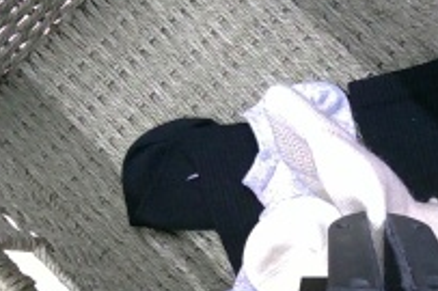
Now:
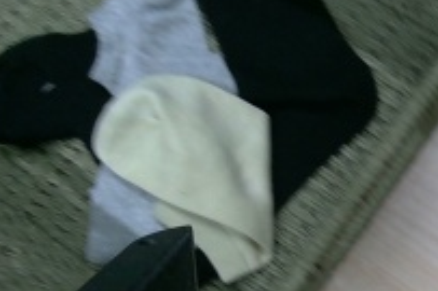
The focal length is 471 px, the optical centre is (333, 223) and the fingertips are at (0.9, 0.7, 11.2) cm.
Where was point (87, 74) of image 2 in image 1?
[237, 174]
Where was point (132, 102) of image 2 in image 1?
[290, 229]
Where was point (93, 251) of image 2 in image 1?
out of view
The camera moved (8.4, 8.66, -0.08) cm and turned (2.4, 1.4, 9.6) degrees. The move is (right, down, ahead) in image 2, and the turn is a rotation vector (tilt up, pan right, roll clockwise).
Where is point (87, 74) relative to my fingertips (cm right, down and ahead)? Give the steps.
In image 1: (237, 174)
Lens distortion: small
Corrected for the turn = (237, 174) rotated by (-2.4, -1.4, -9.6) degrees = (220, 211)
Shift in y = 211 - 74 = 137 px
Pixels from centre = 211 - 223 = -12 px
Depth = (focal length * move down - pixels from centre * move ahead) / shift = (471 * 8.66 - (-12) * (-0.08)) / 137 = (4078.86 - 0.96) / 137 = 4077.9 / 137 = 29.8 cm
Right of the camera ≈ -15.7 cm
Down from the camera ≈ -9.6 cm
From the fingertips = (right, down, depth) - fingertips = (-15.7, -9.6, 29.8) - (0.9, 0.7, 11.2) = (-16.6, -10.3, 18.6) cm
Between the fingers? no
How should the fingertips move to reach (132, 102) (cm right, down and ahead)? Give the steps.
In image 1: (290, 229)
Lens distortion: small
Corrected for the turn = (290, 229) rotated by (-2.4, -1.4, -9.6) degrees = (282, 257)
Shift in y = 257 - 102 = 155 px
Pixels from centre = 257 - 223 = 34 px
Depth = (focal length * move down - pixels from centre * move ahead) / shift = (471 * 8.66 - 34 * (-0.08)) / 155 = (4078.86 - (-2.72)) / 155 = 4081.58 / 155 = 26.3 cm
Right of the camera = (x - centre x) * depth / focal length = (132 - 333) * 26.3 / 471 = -11.2 cm
Down from the camera = (y - centre y) * depth / focal length = (102 - 223) * 26.3 / 471 = -6.8 cm
From the fingertips = (right, down, depth) - fingertips = (-11.2, -6.8, 26.3) - (0.9, 0.7, 11.2) = (-12.1, -7.5, 15.1) cm
Between the fingers? no
